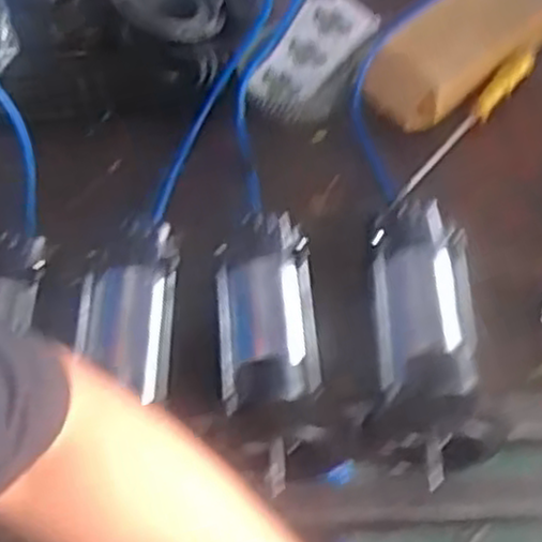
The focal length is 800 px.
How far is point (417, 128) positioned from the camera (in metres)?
0.862

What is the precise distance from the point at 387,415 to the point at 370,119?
1.161 ft

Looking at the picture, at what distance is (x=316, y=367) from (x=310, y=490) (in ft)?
0.346

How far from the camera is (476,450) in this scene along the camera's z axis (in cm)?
65.6

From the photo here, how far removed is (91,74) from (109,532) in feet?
2.216

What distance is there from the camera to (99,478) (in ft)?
1.361

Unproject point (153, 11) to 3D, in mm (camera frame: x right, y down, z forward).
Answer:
(-138, -310, 967)

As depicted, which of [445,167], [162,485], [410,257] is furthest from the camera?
[445,167]

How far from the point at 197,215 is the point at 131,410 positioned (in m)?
0.407

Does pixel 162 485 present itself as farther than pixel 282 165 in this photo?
No

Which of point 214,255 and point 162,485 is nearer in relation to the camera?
point 162,485

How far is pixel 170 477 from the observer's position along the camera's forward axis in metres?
0.436

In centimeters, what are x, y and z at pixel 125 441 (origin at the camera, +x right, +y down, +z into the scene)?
(-7.4, 8.8, 42.1)

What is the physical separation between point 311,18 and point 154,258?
0.364 meters

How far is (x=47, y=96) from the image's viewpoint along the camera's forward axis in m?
0.986

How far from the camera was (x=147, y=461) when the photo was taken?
0.428m

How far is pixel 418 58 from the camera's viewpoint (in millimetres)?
953

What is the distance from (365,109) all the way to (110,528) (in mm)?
560

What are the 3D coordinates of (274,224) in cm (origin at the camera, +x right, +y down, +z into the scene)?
(0.4, -4.3, 74.4)

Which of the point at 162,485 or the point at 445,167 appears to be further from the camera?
the point at 445,167

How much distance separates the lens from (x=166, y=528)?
433 millimetres

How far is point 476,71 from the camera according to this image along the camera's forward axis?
898mm

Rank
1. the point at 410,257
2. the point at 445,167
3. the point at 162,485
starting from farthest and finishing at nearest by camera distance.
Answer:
the point at 445,167, the point at 410,257, the point at 162,485
